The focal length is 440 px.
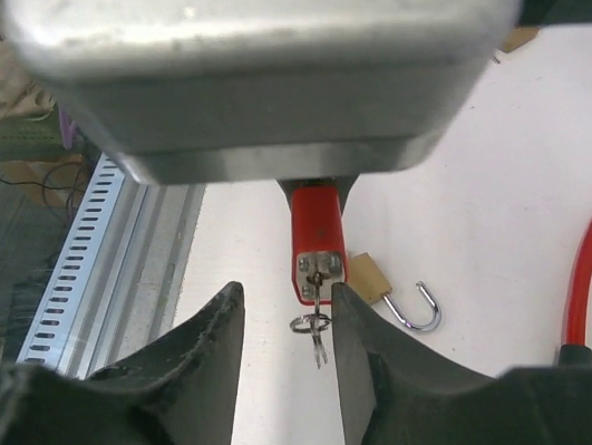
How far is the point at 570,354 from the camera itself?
0.306 m

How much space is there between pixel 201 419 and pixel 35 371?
0.156ft

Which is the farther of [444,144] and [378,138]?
[444,144]

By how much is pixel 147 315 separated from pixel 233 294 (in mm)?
273

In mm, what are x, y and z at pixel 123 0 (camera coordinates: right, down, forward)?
(-13, -17, 34)

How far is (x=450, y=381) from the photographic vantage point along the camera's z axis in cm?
6.8

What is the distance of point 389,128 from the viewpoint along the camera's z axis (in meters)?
0.044

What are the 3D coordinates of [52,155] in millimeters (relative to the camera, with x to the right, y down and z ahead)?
(-500, -137, 888)

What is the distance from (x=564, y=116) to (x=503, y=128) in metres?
0.066

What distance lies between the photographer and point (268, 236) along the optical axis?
15.75 inches

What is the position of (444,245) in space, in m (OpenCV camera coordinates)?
(0.130, 0.021, 0.381)

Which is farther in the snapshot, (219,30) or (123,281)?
(123,281)

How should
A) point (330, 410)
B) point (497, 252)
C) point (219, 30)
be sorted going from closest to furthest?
1. point (219, 30)
2. point (330, 410)
3. point (497, 252)

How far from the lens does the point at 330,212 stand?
0.494ft

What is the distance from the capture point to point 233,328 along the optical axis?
0.380 feet

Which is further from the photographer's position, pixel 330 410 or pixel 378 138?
pixel 330 410

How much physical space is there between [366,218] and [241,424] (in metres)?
0.207

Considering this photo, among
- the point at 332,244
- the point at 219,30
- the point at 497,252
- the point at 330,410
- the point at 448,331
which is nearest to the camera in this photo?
the point at 219,30

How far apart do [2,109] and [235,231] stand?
0.645 m

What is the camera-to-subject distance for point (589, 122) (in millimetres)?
447

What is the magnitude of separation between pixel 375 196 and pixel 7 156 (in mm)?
789

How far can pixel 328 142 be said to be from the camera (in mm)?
46

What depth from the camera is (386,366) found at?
3.02 inches
